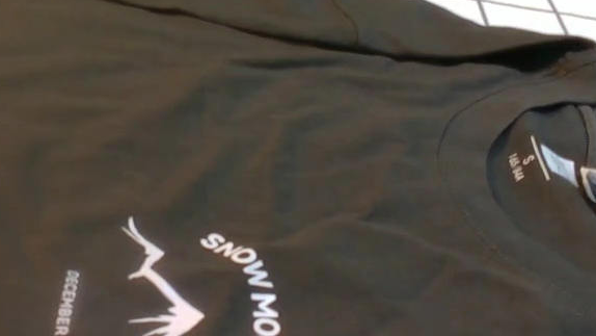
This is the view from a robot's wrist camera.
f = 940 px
Work out which of point (44, 262) and point (165, 70) is closer to the camera.
Point (44, 262).
How far off is point (505, 263) from whoever took this picture?
It's roughly 375mm from the lens.
Can you tell how far point (233, 201) is from the camera?
Close to 377mm.
distance from camera to point (354, 18)?
Depth: 514mm.
What's the depth to point (305, 174)?
Estimated at 400mm.
what is distance of point (221, 163) to the camera
Its depth is about 396mm.
What's the straight distance from point (354, 18) over to point (221, 163)?
Estimated: 156mm.
